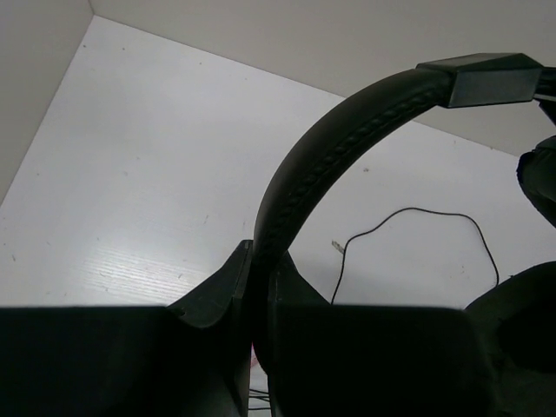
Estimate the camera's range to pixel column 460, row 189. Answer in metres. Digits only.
0.705
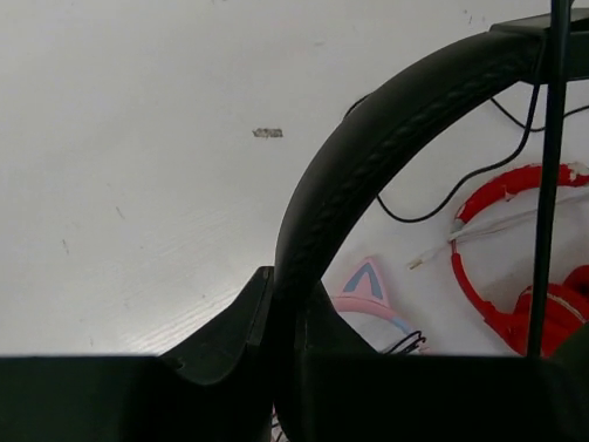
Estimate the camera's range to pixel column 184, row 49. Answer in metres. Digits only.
0.506
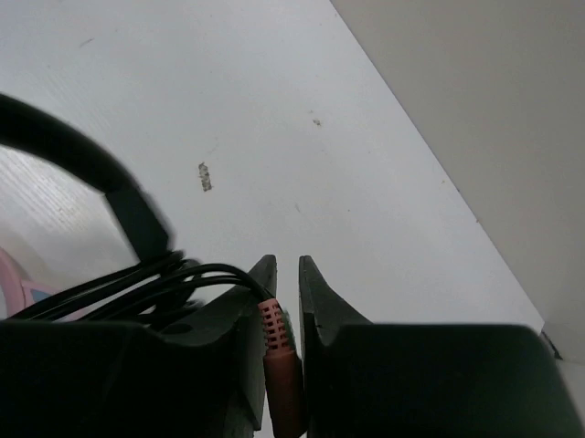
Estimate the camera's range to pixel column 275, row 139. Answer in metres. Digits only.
0.434
